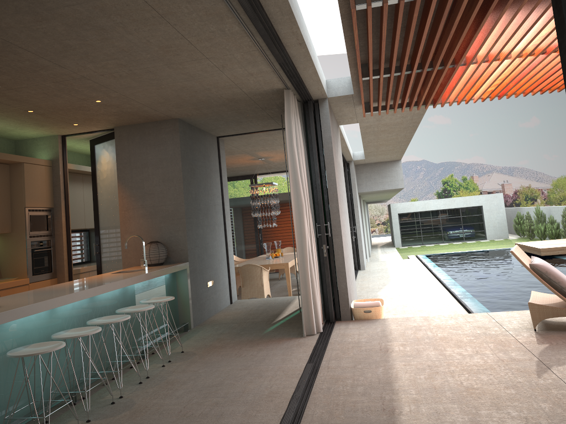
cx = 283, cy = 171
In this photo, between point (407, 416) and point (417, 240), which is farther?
point (417, 240)

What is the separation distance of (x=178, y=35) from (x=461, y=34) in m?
2.38

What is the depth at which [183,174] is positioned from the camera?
6.99 meters

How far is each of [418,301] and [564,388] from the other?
17.8 feet

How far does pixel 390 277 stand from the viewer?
12283 millimetres

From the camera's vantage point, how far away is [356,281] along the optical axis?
39.9ft

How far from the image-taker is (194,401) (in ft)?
12.7

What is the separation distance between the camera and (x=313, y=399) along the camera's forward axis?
3709 millimetres

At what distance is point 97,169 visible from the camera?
307 inches

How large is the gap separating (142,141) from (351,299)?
12.4 ft

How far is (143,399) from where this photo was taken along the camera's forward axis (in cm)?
401

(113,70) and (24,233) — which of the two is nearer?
(113,70)

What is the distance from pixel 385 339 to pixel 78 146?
19.8ft

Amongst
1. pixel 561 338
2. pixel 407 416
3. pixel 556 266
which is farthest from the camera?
pixel 556 266

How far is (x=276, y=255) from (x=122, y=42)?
27.9 feet

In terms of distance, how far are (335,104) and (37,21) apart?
4343 millimetres

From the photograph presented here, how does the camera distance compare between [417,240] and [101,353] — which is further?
[417,240]

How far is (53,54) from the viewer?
4.21 m

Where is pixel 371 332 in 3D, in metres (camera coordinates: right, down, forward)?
(1.01, 1.85, 5.60)

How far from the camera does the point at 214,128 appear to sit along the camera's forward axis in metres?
8.02

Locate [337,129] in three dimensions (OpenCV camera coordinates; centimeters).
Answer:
(94, -71, 837)

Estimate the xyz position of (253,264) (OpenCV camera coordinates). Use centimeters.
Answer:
(-58, 184, 957)

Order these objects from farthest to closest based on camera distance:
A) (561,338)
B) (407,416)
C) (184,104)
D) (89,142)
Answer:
1. (89,142)
2. (184,104)
3. (561,338)
4. (407,416)
